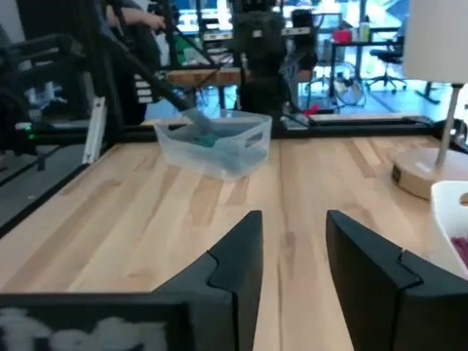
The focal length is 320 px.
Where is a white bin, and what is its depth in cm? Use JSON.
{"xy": [228, 159], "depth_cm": 53.6}
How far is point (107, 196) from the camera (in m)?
0.509
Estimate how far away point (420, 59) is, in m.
0.424
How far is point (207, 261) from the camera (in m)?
0.071
